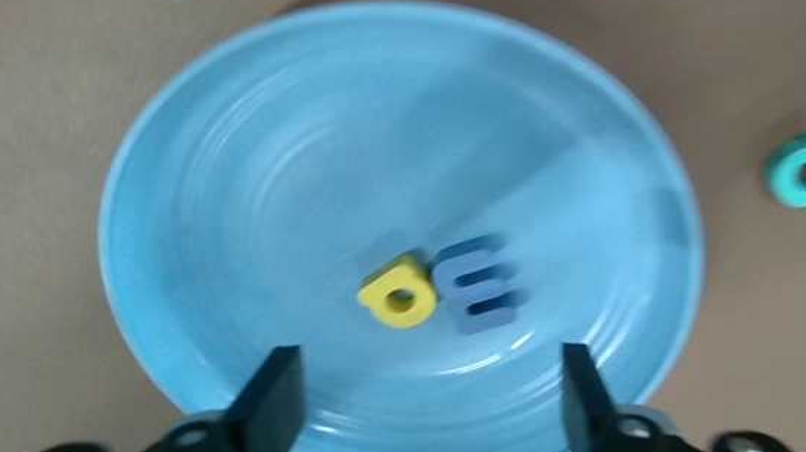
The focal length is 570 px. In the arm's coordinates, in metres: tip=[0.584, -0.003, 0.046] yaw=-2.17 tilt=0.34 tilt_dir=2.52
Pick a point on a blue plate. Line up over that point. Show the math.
Blue plate: pixel (289, 174)
Where the gripper would land: (440, 273)
Error right in the image: about -0.050 m
Error up in the image: about 0.037 m
Image right, in the arm's axes = (cos(yaw), sin(yaw)) = (cos(-2.17), sin(-2.17)) = (-0.564, -0.826)
Image up, in the arm's axes = (-sin(yaw), cos(yaw)) = (0.826, -0.564)
Move = error right * image right + error up * image up = -0.050 * (-0.564, -0.826) + 0.037 * (0.826, -0.564) = (0.059, 0.020) m
New position = tip + move = (0.584, -0.003) + (0.059, 0.020) = (0.643, 0.017) m
Distance to move = sqrt(0.059^2 + 0.020^2) = 0.062 m
Lined up before moving (within 0.02 m)? 0.062 >= 0.02, so no
